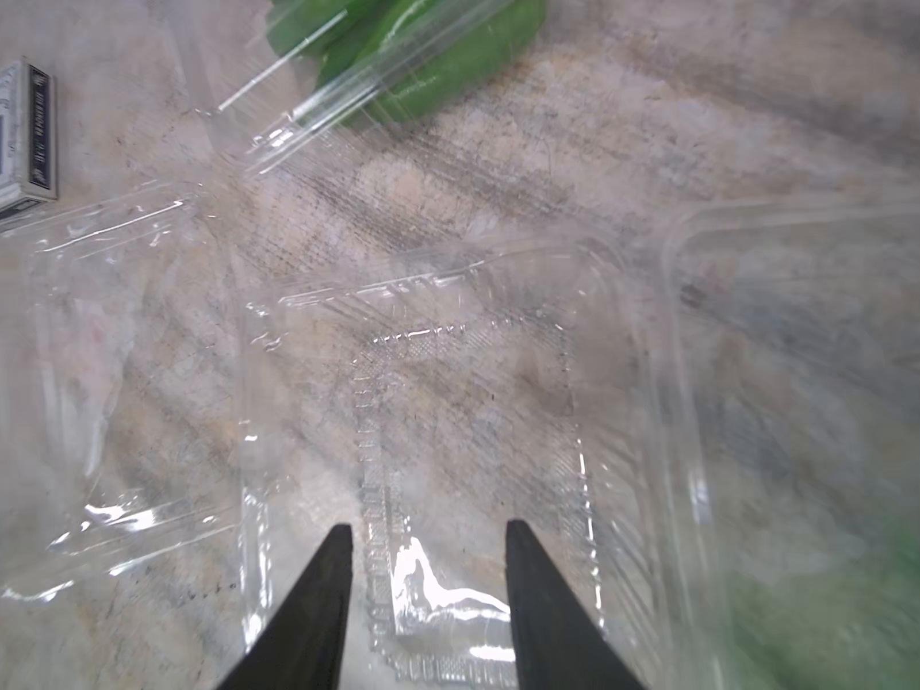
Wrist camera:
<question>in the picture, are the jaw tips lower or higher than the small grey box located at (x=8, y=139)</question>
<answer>Lower</answer>
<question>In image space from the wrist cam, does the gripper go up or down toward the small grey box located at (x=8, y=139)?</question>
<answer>Up</answer>
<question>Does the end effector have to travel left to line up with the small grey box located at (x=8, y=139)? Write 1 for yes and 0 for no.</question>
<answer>1</answer>
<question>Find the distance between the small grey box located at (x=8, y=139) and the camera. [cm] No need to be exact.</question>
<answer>25 cm</answer>
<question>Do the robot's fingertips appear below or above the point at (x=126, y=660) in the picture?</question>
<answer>Above</answer>
